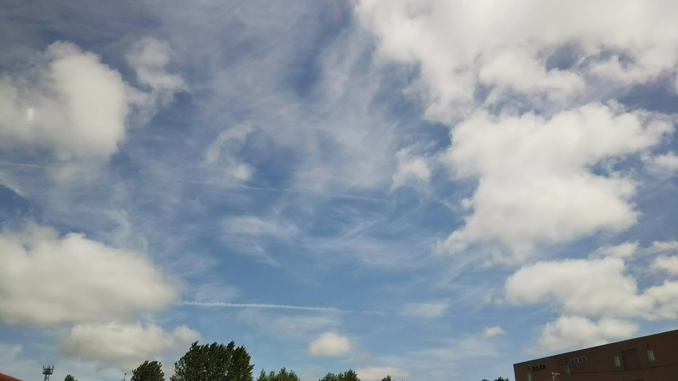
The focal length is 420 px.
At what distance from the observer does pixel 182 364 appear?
79875mm

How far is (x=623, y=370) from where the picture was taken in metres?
70.5

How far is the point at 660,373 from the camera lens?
64.6 meters

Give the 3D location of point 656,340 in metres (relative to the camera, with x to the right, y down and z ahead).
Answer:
(49.60, 23.54, 66.12)

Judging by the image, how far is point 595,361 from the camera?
3027 inches

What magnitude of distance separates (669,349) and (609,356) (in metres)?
11.6

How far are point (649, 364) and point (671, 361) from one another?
12.7 ft

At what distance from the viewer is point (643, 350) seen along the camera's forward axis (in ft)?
222

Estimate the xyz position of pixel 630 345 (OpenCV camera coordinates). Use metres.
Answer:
(48.28, 25.64, 70.06)

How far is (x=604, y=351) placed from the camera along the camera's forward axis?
75.2 m

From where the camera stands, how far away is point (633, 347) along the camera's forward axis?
69562mm

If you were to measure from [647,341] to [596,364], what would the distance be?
39.3 feet

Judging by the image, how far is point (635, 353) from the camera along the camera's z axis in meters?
69.1

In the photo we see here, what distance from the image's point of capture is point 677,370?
62.1 m

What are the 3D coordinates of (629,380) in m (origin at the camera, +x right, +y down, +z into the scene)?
(47.46, 31.13, 69.12)
